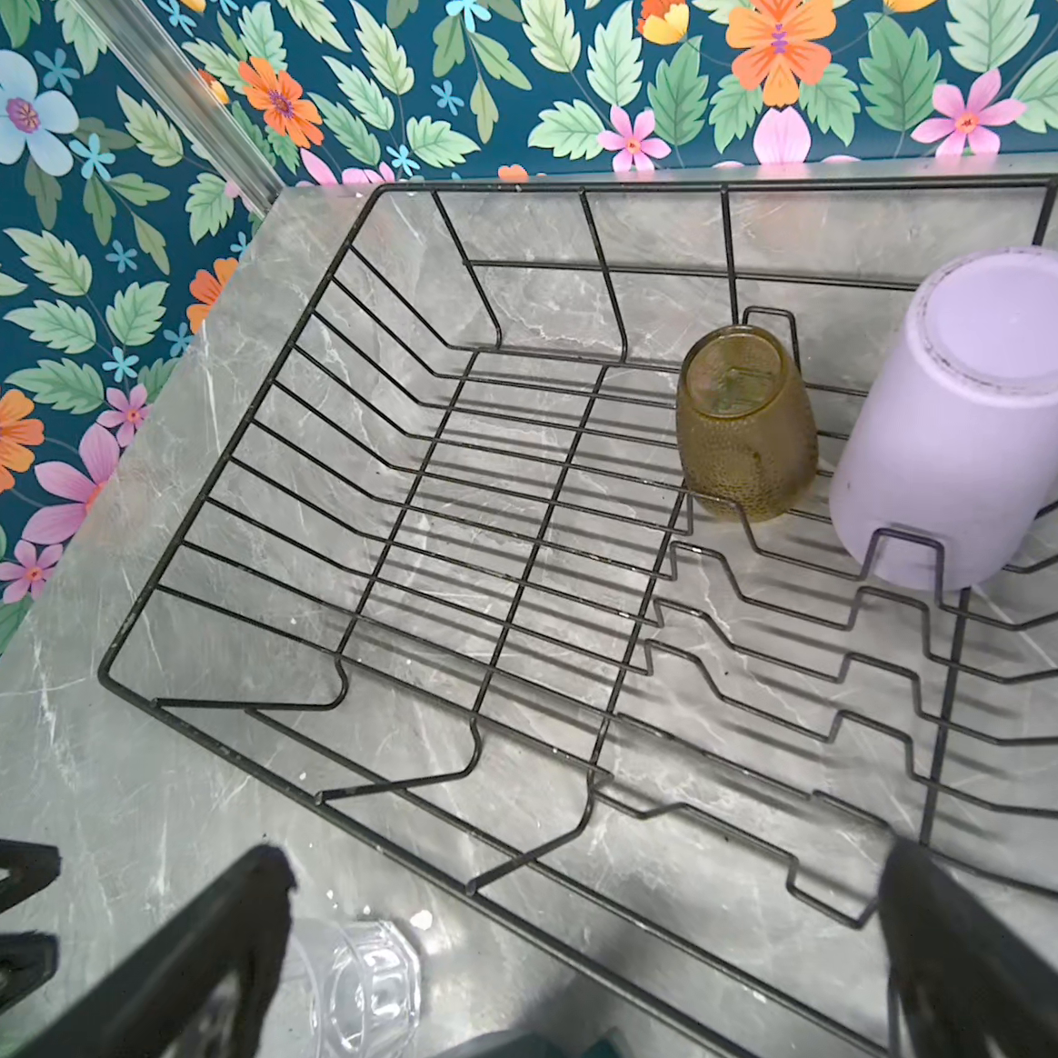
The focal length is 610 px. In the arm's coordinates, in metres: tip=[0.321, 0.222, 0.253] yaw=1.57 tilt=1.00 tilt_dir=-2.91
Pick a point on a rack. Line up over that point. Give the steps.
Rack: pixel (612, 700)
Where the gripper would land: (743, 875)
Error right in the image ≈ -0.059 m
Error up in the image ≈ 0.081 m
Image right, in the arm's axes = (cos(yaw), sin(yaw)) = (cos(1.57), sin(1.57)) = (0.001, 1.000)
Image up, in the arm's axes = (-sin(yaw), cos(yaw)) = (-1.000, 0.001)
Move = error right × image right + error up × image up = -0.059 × (0.001, 1.000) + 0.081 × (-1.000, 0.001) = (-0.081, -0.059) m
New position = tip + move = (0.321, 0.222) + (-0.081, -0.059) = (0.240, 0.163) m
Distance to move = √((-0.081)² + (-0.059)²) = 0.100 m
Lined up before the move (within 0.02 m)? 0.100 ≥ 0.02, so no
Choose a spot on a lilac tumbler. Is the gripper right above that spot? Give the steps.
Lilac tumbler: pixel (1005, 355)
Where the gripper would land: (743, 875)
Error right in the image ≈ 0.114 m
Error up in the image ≈ 0.133 m
Image right, in the arm's axes = (cos(yaw), sin(yaw)) = (cos(1.57), sin(1.57)) = (0.001, 1.000)
Image up, in the arm's axes = (-sin(yaw), cos(yaw)) = (-1.000, 0.001)
Move = error right × image right + error up × image up = 0.114 × (0.001, 1.000) + 0.133 × (-1.000, 0.001) = (-0.133, 0.114) m
New position = tip + move = (0.321, 0.222) + (-0.133, 0.114) = (0.188, 0.336) m
Distance to move = √((-0.133)² + 0.114²) = 0.175 m
Lined up (within 0.02 m)? 0.175 ≥ 0.02, so no
